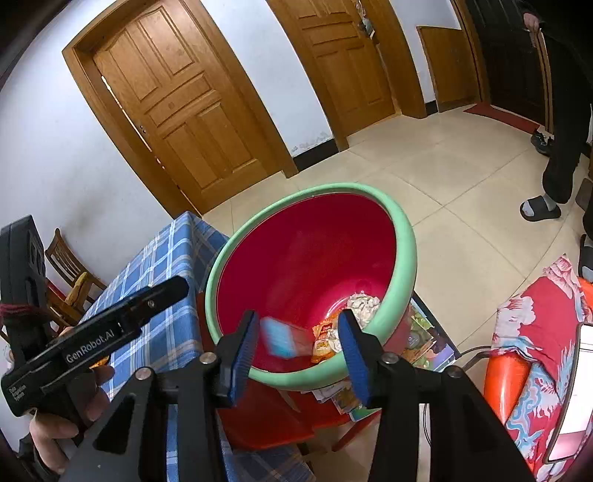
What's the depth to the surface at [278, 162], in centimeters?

About 166.5 cm from the camera.

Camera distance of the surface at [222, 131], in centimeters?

The depth is 144.7 cm.

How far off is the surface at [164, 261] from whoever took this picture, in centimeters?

Depth: 32.9 cm.

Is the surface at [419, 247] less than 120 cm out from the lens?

Yes.

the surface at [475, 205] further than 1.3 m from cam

No.

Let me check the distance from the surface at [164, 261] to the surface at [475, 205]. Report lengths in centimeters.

Best guess: 115.3 cm.

